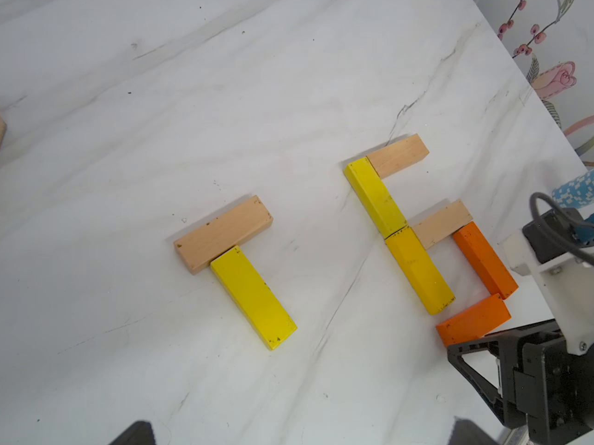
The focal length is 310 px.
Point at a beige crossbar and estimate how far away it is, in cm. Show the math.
Position in the image: (223, 233)
Edges: (182, 259), (265, 208)
Size in the image = √((265 − 182)² + (259 − 208)²) = 97 px
Physical size ≈ 8.7 cm
Depth = focal length × physical size ÷ size in the image = 310 × 8.7 ÷ 97 = 27.8 cm
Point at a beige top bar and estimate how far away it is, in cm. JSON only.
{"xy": [397, 154], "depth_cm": 37.5}
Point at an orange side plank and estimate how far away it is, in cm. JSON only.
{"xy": [484, 260], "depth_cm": 36.0}
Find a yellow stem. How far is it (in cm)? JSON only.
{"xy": [253, 297], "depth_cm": 27.2}
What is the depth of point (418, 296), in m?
0.334
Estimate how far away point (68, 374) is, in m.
0.230
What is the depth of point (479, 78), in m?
0.497
